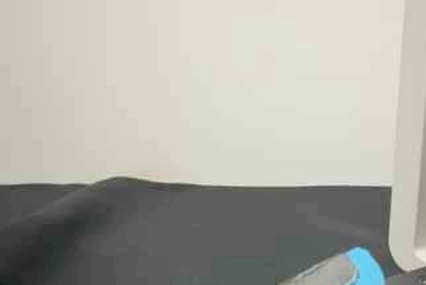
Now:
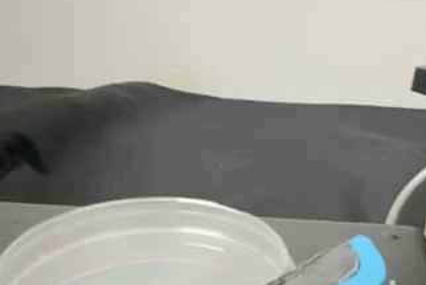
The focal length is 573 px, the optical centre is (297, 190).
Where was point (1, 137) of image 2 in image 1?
out of view
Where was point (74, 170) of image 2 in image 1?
out of view
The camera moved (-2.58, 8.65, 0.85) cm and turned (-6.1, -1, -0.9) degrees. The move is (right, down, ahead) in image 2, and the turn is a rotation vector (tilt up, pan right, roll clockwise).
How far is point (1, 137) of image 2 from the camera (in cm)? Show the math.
Same point in image 1: out of view, so can't triangulate
Estimated depth: about 71.0 cm
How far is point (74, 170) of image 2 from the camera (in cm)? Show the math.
Same point in image 1: out of view, so can't triangulate
Estimated depth: about 66.3 cm
